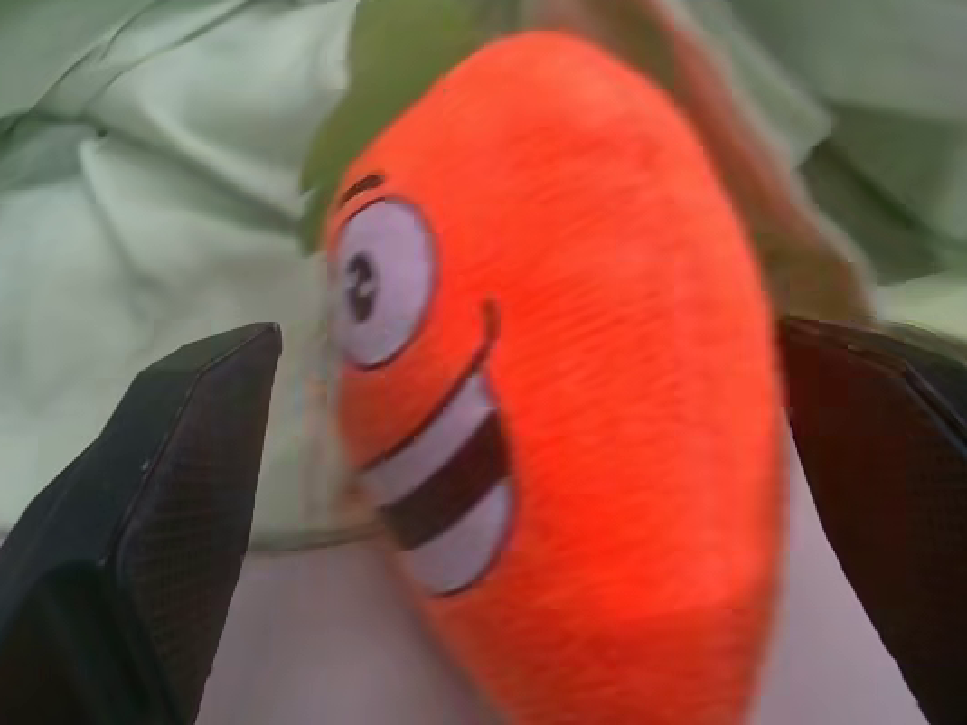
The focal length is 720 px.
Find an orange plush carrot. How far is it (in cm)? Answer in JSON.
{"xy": [561, 398], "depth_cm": 7.5}
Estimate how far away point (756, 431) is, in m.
0.07
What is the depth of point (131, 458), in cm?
6.4
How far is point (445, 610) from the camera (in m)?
0.08
